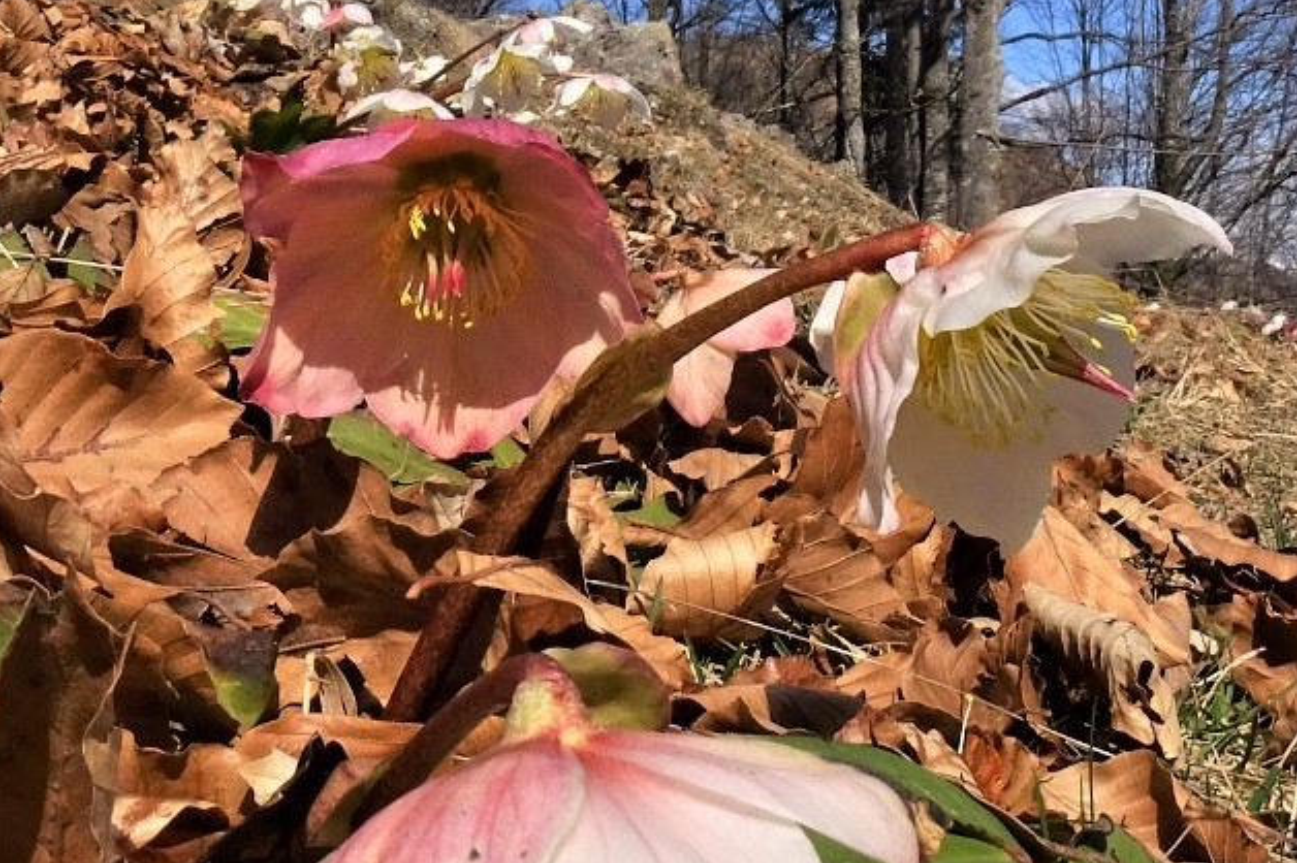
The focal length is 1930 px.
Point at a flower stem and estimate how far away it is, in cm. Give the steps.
Pixel: (587, 418)
Edge pixels: (385, 707), (924, 221)
Apparent size = sqrt((924 - 385)^2 + (707 - 221)^2) = 726 px
Physical size: about 8.3 cm
Depth = focal length * physical size / apparent size = 1930 * 8.3 / 726 = 22.1 cm
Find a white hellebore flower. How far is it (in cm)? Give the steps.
Pixel: (1004, 354)
Edge pixels: (858, 513), (1155, 193)
Apparent size = sqrt((1155 - 858)^2 + (513 - 193)^2) = 437 px
Physical size: about 5.5 cm
Depth = focal length * physical size / apparent size = 1930 * 5.5 / 437 = 24.3 cm
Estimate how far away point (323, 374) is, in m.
0.27
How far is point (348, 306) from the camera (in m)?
0.27
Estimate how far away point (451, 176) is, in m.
0.26
